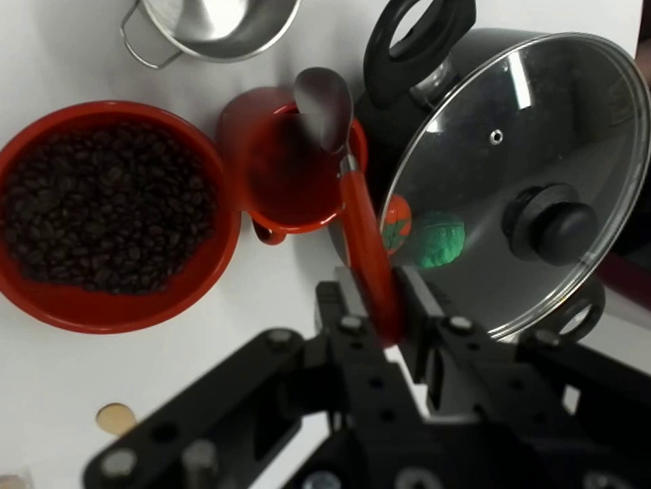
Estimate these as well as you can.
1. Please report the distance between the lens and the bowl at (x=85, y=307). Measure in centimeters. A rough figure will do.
33 cm.
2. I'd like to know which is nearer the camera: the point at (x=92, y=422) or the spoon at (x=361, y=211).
The spoon at (x=361, y=211).
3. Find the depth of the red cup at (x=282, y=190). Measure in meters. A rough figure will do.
0.34 m.
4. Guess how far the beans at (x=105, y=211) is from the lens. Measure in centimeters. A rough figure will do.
33 cm.
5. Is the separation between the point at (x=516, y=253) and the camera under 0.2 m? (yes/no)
No.
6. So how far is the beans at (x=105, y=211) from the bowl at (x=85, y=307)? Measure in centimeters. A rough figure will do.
7 cm.
